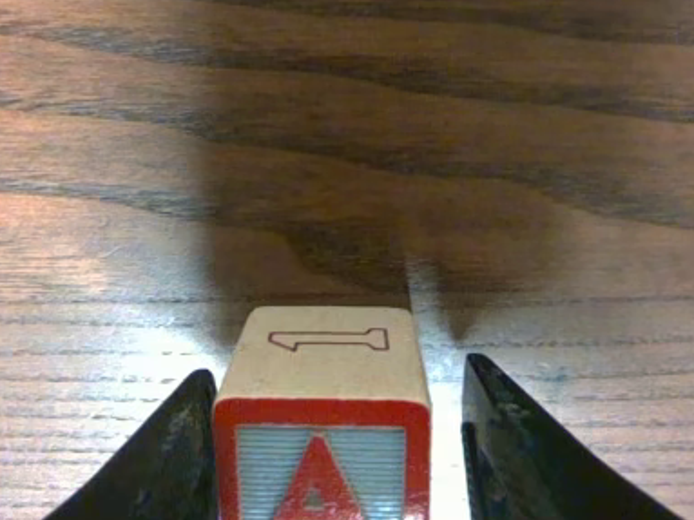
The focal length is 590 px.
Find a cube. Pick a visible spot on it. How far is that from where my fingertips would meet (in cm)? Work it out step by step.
Where the fingertips would meet: at (324, 418), depth ≈ 9.5 cm
Cube: at (321, 404), depth ≈ 7.9 cm
Ahead = object depth − fingertip depth = 7.9 − 9.5 = -1.6 cm
Right of the fingertips ≈ 0.0 cm
Down from the fingertips ≈ -0.8 cm
Distance = √(ahead² + right² + down²) = √((-1.6)² + 0.0² + (-0.8)²) = 1.8 cm
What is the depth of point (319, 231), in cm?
10.3
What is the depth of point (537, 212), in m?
0.100
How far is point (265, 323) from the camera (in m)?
0.100
